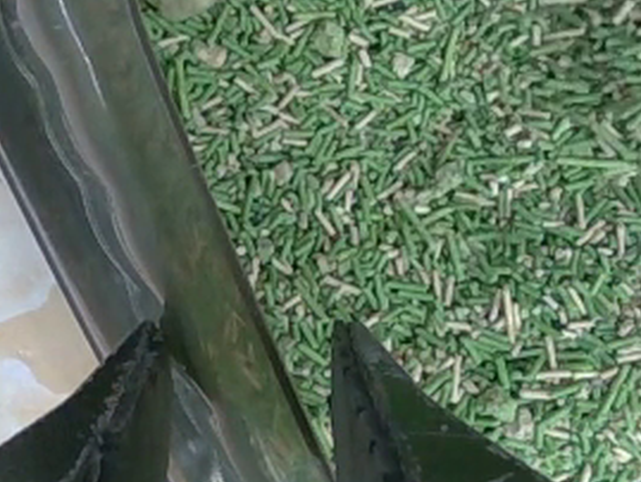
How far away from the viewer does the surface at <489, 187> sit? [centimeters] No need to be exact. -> 21 centimeters
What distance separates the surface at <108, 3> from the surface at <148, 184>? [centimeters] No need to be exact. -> 3 centimeters
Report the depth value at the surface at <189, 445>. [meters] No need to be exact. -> 0.16 meters
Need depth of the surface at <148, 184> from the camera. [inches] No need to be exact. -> 6 inches
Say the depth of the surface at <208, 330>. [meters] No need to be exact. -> 0.15 meters
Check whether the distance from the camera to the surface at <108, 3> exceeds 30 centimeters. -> no
